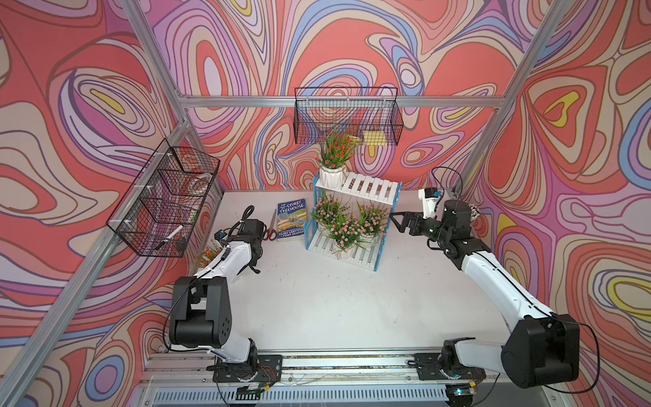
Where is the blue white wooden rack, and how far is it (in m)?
(349, 223), 0.882 m
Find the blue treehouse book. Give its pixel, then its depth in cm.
(292, 224), 106.7 cm
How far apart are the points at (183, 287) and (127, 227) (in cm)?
33.6
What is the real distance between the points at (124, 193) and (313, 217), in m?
0.559
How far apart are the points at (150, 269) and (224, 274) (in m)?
0.449
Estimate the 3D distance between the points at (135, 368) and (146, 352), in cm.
5.2
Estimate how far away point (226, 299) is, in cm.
47.6
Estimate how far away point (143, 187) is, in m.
0.706
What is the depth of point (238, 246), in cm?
62.3
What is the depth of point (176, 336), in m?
0.445
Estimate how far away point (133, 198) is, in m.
0.687
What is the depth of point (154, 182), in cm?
74.9
